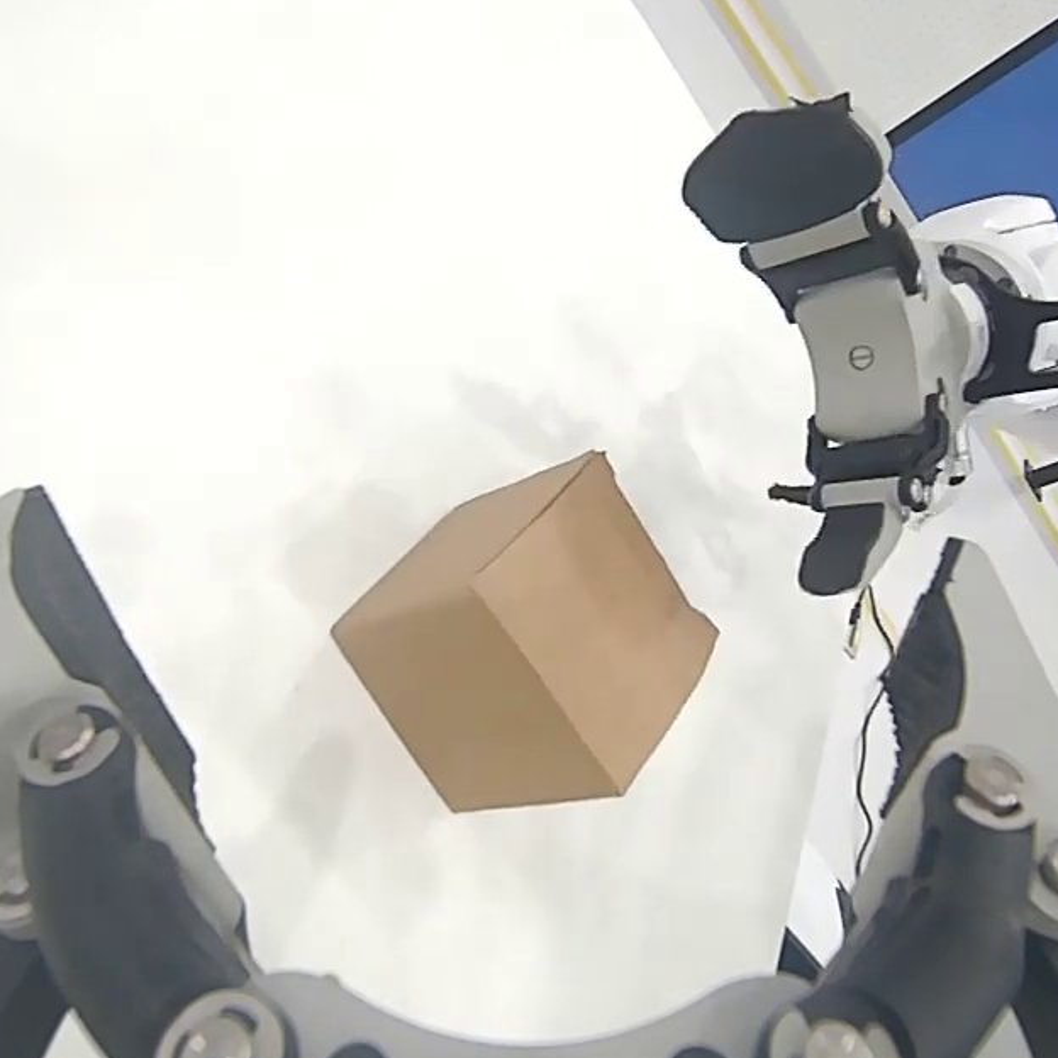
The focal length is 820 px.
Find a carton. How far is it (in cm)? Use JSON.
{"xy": [529, 658], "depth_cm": 23.3}
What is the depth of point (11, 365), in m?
0.232
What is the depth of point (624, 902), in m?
0.336
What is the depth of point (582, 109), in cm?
52.7
